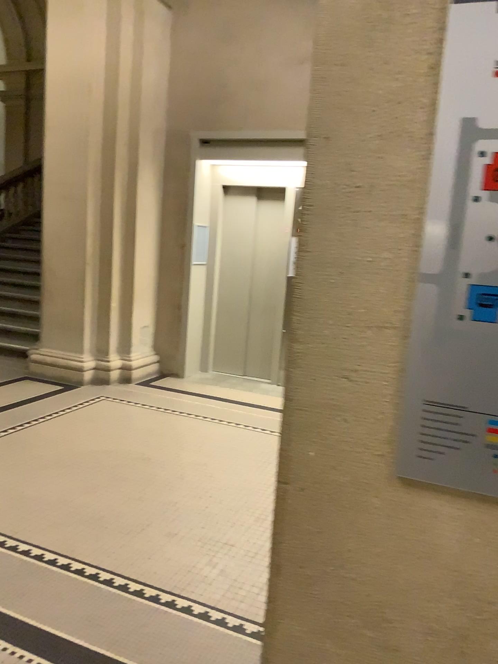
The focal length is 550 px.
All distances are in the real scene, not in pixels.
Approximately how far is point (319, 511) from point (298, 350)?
0.29m

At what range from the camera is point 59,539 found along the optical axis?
276cm

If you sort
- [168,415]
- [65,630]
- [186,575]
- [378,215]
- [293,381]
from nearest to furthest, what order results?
1. [378,215]
2. [293,381]
3. [65,630]
4. [186,575]
5. [168,415]

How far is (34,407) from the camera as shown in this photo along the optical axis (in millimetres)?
4766

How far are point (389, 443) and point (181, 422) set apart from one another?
3896 millimetres

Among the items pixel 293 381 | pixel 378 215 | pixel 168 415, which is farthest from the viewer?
pixel 168 415

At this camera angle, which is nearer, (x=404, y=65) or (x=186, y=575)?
(x=404, y=65)

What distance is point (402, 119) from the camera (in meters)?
0.86

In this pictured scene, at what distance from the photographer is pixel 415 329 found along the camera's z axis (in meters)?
0.88

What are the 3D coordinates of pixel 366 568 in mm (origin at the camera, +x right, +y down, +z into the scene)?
(204, 422, 959)

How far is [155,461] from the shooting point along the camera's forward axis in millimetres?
3818

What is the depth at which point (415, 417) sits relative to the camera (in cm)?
89

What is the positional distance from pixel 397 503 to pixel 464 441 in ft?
0.52

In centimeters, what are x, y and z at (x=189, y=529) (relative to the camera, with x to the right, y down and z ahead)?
(-31, 109, 295)

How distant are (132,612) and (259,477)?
1520 mm

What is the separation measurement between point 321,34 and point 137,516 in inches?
108

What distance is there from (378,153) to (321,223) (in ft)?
0.46

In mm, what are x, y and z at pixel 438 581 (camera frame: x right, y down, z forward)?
(315, 424, 913)

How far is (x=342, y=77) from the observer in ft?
2.88

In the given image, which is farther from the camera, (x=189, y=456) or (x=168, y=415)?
(x=168, y=415)

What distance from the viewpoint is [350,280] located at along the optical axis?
91 centimetres

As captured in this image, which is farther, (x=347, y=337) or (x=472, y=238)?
(x=347, y=337)

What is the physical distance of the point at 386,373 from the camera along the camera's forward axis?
90cm
